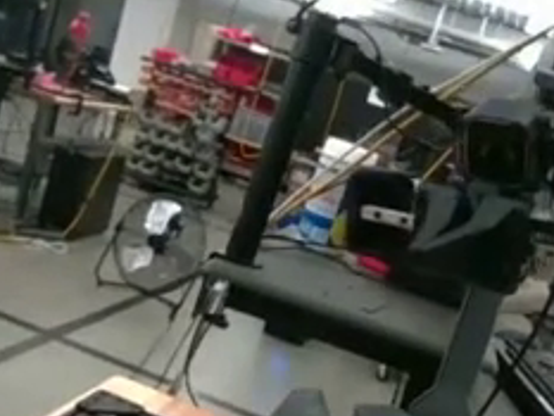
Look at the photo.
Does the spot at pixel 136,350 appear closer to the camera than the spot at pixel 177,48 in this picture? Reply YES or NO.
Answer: YES
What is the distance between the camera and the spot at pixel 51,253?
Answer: Approx. 3.43 m
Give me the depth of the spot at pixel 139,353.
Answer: Approx. 2.73 m
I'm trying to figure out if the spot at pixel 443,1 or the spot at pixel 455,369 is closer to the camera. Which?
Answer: The spot at pixel 455,369
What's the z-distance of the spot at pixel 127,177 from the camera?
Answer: Approx. 4.56 m
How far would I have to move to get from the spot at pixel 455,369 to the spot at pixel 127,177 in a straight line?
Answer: Approx. 4.01 m
